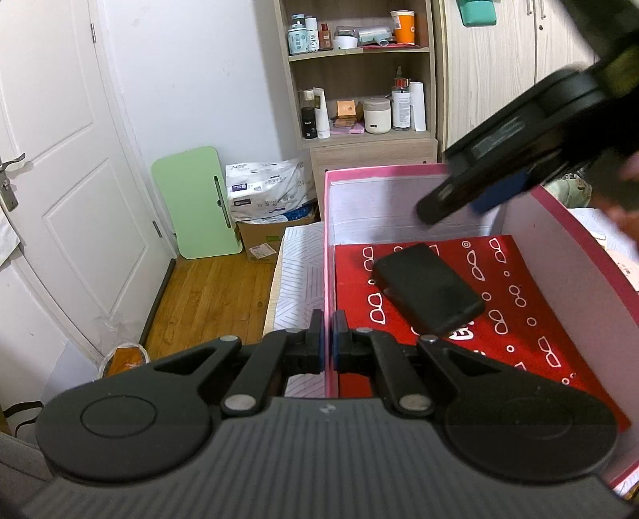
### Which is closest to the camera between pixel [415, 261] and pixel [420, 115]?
pixel [415, 261]

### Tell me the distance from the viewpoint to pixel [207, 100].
1.156m

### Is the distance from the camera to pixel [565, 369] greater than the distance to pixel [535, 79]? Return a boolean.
false

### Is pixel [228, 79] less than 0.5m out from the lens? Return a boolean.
false

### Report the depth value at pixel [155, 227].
1.417m

